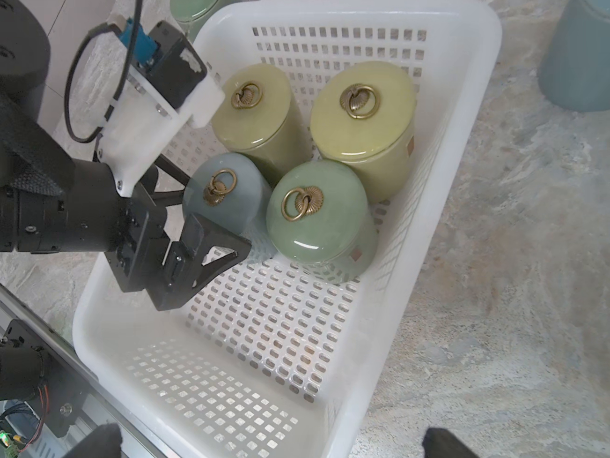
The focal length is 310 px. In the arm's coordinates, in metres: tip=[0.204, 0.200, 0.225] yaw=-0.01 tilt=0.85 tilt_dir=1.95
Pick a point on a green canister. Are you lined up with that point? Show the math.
Green canister: pixel (363, 111)
Going straight down, the gripper lands at: (346, 399)
Gap right in the image ≈ 0.026 m
Gap up in the image ≈ 0.187 m
Image right, in the arm's axes = (cos(yaw), sin(yaw)) = (cos(-0.01), sin(-0.01)) = (1.000, -0.010)
Image up, in the arm's axes = (-sin(yaw), cos(yaw)) = (0.010, 1.000)
Move = gap right · image right + gap up · image up = 0.026 · (1.000, -0.010) + 0.187 · (0.010, 1.000) = (0.028, 0.187) m
Target = tip + move = (0.204, 0.200) + (0.028, 0.187) = (0.232, 0.387) m
Length of the move = √(0.028² + 0.187²) = 0.189 m
Lined up (within 0.02 m)? 0.189 ≥ 0.02, so no
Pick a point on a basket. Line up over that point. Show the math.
Basket: pixel (247, 375)
Going straight down, the gripper lands at: (346, 399)
Gap right in the image ≈ -0.123 m
Gap up in the image ≈ 0.008 m
Image right, in the arm's axes = (cos(yaw), sin(yaw)) = (cos(-0.01), sin(-0.01)) = (1.000, -0.010)
Image up, in the arm's axes = (-sin(yaw), cos(yaw)) = (0.010, 1.000)
Move = gap right · image right + gap up · image up = -0.123 · (1.000, -0.010) + 0.008 · (0.010, 1.000) = (-0.123, 0.009) m
Target = tip + move = (0.204, 0.200) + (-0.123, 0.009) = (0.081, 0.209) m
Length of the move = √((-0.123)² + 0.009²) = 0.123 m
Already lined up (within 0.02 m)? 0.123 ≥ 0.02, so no
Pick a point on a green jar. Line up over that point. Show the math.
Green jar: pixel (257, 121)
Going straight down, the gripper lands at: (346, 399)
Gap right in the image ≈ -0.065 m
Gap up in the image ≈ 0.210 m
Image right, in the arm's axes = (cos(yaw), sin(yaw)) = (cos(-0.01), sin(-0.01)) = (1.000, -0.010)
Image up, in the arm's axes = (-sin(yaw), cos(yaw)) = (0.010, 1.000)
Move = gap right · image right + gap up · image up = -0.065 · (1.000, -0.010) + 0.210 · (0.010, 1.000) = (-0.063, 0.211) m
Target = tip + move = (0.204, 0.200) + (-0.063, 0.211) = (0.141, 0.411) m
Length of the move = √((-0.063)² + 0.211²) = 0.220 m
Already lined up (within 0.02 m)? 0.220 ≥ 0.02, so no
